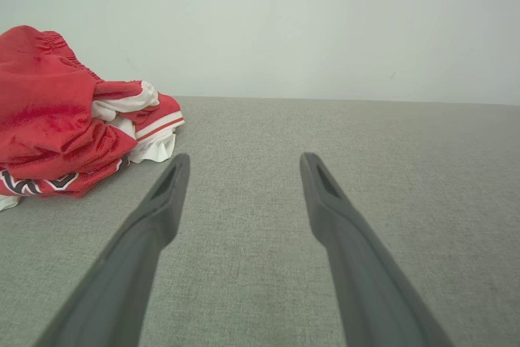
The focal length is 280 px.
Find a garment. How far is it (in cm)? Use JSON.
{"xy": [42, 119], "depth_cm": 22.9}
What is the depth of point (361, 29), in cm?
55.5
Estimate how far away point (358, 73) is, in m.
0.598
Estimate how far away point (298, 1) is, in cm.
54.0
